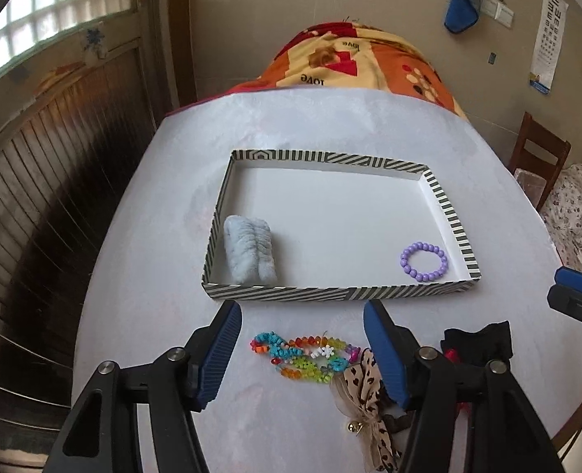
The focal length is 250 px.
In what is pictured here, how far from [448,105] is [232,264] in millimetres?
681

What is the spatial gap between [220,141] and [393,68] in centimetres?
49.8

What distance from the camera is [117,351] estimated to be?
0.680 ft

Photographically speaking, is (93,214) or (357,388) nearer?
(357,388)

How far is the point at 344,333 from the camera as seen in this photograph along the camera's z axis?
0.243 meters

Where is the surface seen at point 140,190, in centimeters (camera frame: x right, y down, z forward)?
(-24.3, -7.4, 35.0)

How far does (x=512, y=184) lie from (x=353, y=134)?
44.2cm

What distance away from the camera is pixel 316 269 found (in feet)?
0.944

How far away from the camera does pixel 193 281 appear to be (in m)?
0.269

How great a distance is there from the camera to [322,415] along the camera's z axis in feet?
0.629

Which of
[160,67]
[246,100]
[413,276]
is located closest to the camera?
[413,276]

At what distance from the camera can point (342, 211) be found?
1.131ft

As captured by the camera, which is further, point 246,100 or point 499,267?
point 246,100

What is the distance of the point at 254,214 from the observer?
0.333 metres

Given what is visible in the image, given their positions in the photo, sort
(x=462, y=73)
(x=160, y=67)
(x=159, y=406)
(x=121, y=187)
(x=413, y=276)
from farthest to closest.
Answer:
(x=462, y=73) > (x=160, y=67) > (x=121, y=187) > (x=413, y=276) > (x=159, y=406)

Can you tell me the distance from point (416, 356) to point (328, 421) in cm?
17.8

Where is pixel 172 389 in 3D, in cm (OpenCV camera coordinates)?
(-3.4, 4.4, 5.7)

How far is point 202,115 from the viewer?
43.7cm

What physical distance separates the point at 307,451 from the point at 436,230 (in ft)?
1.106

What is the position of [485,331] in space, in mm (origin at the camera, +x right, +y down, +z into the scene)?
(233, 115, 223)

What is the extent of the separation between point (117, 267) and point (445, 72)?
1.007 meters

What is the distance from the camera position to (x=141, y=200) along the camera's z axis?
33.9 cm

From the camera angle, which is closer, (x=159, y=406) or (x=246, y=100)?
(x=159, y=406)
